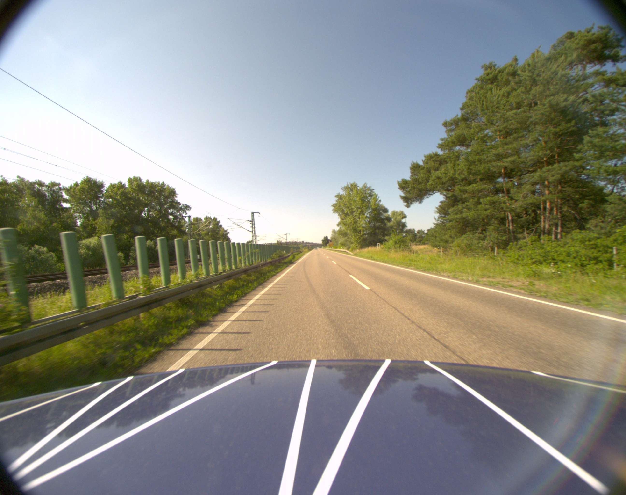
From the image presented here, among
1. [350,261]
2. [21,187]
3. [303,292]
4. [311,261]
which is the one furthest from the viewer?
[21,187]

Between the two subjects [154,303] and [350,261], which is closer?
[154,303]

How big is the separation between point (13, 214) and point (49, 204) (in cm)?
738

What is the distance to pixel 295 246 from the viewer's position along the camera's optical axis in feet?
209

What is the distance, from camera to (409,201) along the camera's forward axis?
23.6 metres

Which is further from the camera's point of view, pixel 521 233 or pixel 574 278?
pixel 521 233

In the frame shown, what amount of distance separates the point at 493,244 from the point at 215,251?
54.7ft

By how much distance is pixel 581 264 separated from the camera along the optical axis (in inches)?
325

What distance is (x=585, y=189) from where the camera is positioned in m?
13.3

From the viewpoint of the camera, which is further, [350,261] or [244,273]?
[350,261]

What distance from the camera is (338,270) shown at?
1503 cm

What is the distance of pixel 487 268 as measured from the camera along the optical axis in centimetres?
1166

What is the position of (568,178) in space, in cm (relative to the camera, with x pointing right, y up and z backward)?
(1333, 375, -1152)

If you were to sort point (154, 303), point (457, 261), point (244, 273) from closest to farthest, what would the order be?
1. point (154, 303)
2. point (244, 273)
3. point (457, 261)

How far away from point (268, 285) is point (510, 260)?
12132 mm

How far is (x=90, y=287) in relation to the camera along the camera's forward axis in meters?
11.8

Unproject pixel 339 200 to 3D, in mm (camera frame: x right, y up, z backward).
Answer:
(7756, 15180, -68424)

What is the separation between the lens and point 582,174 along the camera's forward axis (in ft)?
33.7

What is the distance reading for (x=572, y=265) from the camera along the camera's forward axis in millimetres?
8292

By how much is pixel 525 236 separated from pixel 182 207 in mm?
83467

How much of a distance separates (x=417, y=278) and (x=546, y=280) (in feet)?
14.3

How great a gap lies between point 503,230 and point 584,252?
7562mm

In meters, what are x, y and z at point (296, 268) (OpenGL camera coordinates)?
(-1.42, -1.47, -17.74)
